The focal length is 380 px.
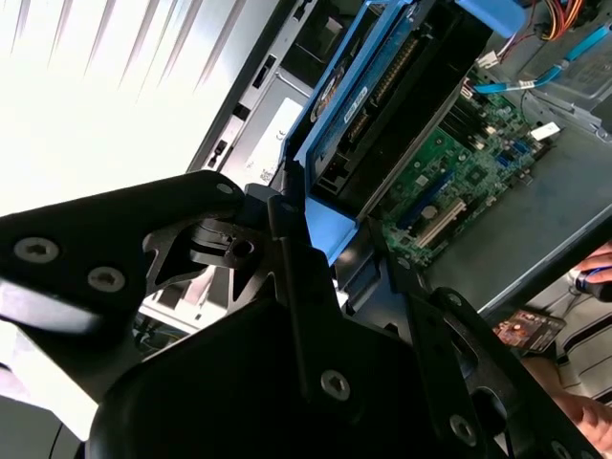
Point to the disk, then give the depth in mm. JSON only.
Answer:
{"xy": [382, 106], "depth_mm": 131}

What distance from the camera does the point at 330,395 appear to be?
0.064 meters

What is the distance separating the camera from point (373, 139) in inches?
5.37

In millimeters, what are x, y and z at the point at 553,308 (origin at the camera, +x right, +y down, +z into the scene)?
(420, 137, 632)

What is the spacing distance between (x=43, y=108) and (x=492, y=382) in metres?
0.560

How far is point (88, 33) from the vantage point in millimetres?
423

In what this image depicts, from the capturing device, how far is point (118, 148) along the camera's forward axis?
0.495 metres

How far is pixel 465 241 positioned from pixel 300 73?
0.349 metres

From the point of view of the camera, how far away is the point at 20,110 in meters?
0.470

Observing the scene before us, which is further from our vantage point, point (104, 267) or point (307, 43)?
point (307, 43)

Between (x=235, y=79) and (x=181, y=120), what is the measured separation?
0.713 ft

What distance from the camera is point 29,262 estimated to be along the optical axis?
0.206 feet

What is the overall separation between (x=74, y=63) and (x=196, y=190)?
0.455 meters

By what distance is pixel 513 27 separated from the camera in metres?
0.116

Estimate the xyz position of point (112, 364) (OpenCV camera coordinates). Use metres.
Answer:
(-0.033, 0.024, 0.065)

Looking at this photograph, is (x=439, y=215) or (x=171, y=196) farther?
(x=439, y=215)

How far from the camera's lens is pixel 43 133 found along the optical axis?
486mm
